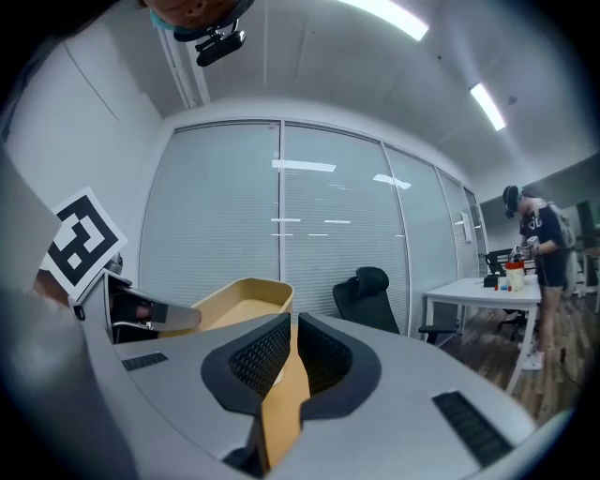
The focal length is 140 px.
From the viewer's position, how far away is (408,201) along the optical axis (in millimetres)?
1178

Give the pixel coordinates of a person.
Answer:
(545, 252)

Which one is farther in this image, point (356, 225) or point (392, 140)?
point (392, 140)

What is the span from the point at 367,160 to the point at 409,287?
1.212m

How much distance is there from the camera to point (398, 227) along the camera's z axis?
1099 millimetres

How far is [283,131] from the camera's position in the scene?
3.392 ft

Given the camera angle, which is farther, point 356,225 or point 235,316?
point 356,225

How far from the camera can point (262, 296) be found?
224 mm

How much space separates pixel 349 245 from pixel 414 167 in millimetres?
1432

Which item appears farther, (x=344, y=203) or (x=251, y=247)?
(x=344, y=203)

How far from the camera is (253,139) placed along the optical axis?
3.257 ft

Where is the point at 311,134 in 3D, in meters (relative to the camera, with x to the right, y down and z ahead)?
(0.119, -0.974, 1.096)

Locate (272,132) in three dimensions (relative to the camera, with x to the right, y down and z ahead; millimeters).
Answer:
(-224, -945, 1031)

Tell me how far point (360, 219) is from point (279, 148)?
33.63 inches

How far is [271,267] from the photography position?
2.892ft

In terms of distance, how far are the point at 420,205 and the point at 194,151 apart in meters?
2.203

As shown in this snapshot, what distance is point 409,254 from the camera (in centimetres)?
107.1

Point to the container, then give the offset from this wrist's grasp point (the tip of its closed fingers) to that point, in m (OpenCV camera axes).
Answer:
[238, 301], offset (-0.097, 0.049, 0.119)

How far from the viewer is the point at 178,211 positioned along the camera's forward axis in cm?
81.8
